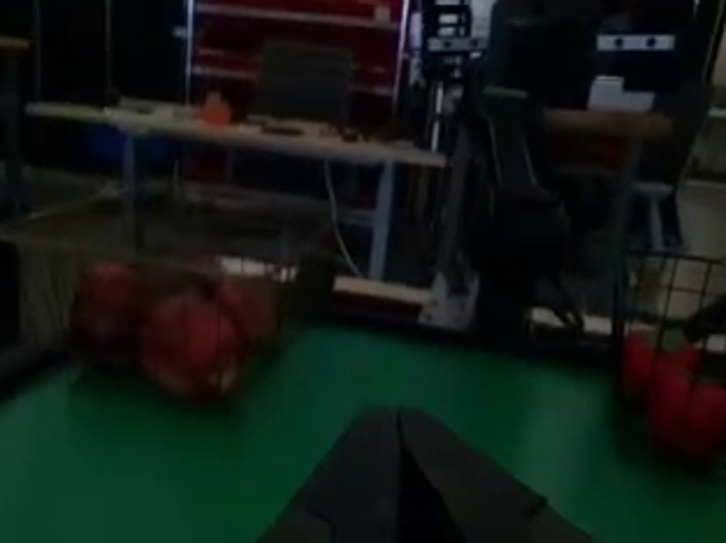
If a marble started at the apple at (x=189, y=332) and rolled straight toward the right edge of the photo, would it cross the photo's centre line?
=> yes
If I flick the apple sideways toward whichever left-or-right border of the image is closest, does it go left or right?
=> left
